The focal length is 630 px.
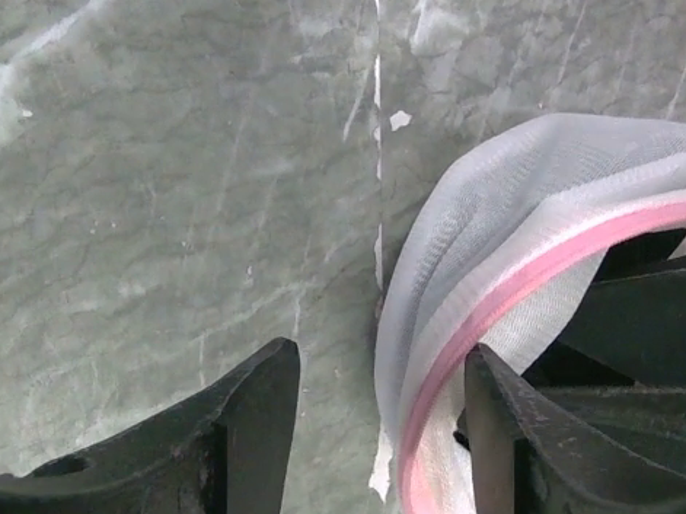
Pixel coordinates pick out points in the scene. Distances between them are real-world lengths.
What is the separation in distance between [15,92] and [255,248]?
0.08 meters

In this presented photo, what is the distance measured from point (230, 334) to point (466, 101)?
0.395 feet

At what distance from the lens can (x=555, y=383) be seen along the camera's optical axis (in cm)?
17.3

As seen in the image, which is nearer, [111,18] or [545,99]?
[111,18]

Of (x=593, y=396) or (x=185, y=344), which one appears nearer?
(x=593, y=396)

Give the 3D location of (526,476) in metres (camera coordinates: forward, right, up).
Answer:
(0.076, 0.023, -0.028)

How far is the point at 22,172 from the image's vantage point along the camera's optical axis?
17.6 cm

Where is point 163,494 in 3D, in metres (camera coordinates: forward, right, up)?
(0.069, -0.019, -0.026)

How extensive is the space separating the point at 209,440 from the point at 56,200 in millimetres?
117

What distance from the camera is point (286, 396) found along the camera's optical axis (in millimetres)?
136

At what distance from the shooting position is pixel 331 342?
0.752 ft

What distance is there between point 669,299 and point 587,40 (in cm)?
13.4

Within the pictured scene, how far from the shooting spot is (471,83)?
0.767ft

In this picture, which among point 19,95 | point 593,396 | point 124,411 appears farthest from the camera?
point 124,411

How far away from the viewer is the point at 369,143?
0.22 metres

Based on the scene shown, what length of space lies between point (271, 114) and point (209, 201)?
34 millimetres

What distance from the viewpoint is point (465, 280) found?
158mm

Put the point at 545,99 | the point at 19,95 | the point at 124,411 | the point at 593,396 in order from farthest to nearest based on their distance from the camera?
the point at 545,99 → the point at 124,411 → the point at 19,95 → the point at 593,396

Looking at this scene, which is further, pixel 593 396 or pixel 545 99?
pixel 545 99

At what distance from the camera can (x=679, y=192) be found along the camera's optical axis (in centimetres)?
15.9

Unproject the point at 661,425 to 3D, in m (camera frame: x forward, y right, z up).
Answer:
(0.120, 0.065, -0.034)

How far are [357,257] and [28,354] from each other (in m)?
0.11

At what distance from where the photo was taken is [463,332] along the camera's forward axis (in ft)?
0.48
